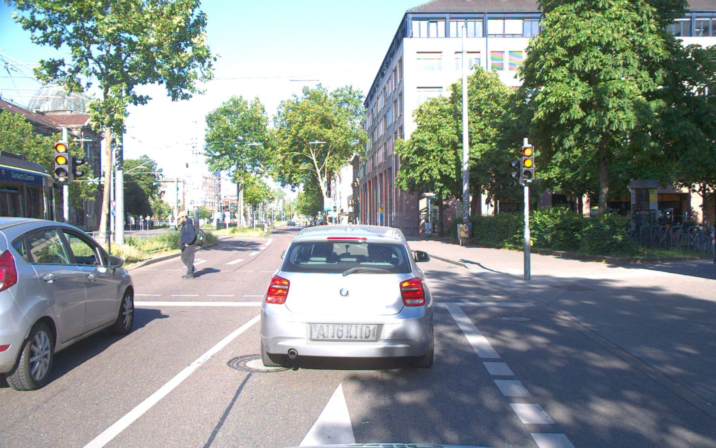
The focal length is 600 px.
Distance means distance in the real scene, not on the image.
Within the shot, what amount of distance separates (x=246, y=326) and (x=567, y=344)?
4241mm

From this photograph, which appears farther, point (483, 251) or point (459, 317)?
point (483, 251)

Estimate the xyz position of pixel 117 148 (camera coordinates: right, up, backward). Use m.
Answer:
(-9.06, 2.51, -22.16)

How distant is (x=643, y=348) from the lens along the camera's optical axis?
714 cm

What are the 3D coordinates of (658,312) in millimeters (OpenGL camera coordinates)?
(4721, -1404, -9644)

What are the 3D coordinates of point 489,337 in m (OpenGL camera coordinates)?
(1.62, -1.43, -7.77)

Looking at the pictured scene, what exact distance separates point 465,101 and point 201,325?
92.4 feet

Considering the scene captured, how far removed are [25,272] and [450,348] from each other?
14.8 feet

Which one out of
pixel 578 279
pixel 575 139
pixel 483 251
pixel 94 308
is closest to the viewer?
pixel 94 308

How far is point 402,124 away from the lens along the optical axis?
60319 millimetres

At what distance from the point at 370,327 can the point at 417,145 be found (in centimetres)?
3116

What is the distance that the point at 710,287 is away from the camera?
12.5 meters

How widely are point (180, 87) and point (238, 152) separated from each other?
4111 centimetres

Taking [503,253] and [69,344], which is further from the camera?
[503,253]

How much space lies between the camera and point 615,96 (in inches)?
796

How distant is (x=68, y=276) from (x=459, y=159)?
3215 centimetres

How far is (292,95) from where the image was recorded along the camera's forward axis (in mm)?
76815

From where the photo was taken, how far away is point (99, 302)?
6.62 m

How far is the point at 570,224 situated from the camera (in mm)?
23121

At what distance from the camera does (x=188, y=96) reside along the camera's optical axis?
19720 mm

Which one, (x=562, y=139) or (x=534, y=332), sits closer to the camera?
(x=534, y=332)

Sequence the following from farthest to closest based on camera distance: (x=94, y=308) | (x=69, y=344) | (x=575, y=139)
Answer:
1. (x=575, y=139)
2. (x=94, y=308)
3. (x=69, y=344)

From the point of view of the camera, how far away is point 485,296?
1229cm
